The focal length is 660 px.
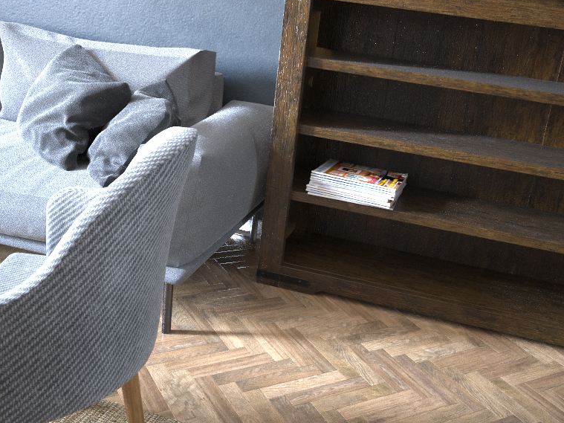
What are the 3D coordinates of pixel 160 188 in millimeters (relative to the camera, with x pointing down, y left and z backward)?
(-38, 202, -1101)

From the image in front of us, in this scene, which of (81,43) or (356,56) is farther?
(81,43)

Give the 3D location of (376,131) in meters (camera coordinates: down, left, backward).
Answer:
(-0.28, -0.33, -2.30)

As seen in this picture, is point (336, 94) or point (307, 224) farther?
point (307, 224)

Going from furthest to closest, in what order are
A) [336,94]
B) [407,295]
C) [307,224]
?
[307,224] → [336,94] → [407,295]

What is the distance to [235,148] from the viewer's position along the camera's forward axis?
2145 mm

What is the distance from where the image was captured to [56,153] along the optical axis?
218 centimetres

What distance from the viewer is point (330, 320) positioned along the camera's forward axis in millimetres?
2259

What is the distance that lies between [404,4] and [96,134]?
3.74ft

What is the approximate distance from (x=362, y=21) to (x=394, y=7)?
0.42 m

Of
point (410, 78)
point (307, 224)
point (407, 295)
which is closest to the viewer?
point (410, 78)

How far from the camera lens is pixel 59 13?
284 centimetres

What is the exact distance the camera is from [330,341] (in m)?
2.13

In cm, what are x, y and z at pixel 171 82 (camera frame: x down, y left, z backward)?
(-47, 40, -241)

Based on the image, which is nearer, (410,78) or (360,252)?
(410,78)

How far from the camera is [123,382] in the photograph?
1.22 m

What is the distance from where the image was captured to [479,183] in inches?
98.1

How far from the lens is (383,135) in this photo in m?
2.24

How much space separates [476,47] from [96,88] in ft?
4.36

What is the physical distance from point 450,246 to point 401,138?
0.60 metres

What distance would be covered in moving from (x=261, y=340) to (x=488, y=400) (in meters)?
0.70

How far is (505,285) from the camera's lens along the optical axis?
246 cm

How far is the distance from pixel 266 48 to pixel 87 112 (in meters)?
0.81
